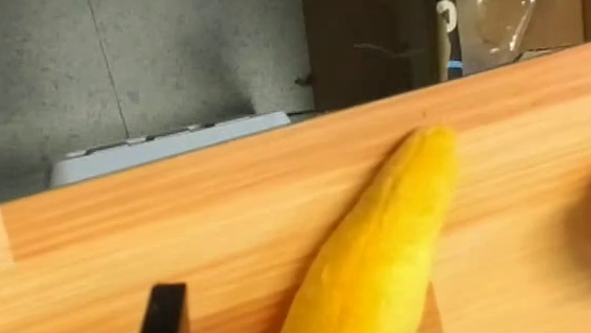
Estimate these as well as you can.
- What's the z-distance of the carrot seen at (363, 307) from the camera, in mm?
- About 210 mm from the camera.
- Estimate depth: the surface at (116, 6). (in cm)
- 78.8 cm, roughly.
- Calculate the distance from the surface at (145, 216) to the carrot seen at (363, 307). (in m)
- approx 0.066 m
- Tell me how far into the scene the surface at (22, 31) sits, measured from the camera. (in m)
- Depth: 0.758 m.
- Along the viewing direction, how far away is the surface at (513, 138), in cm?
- The camera is 24.9 cm from the surface at (513, 138).
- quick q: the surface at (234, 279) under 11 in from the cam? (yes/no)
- Yes.
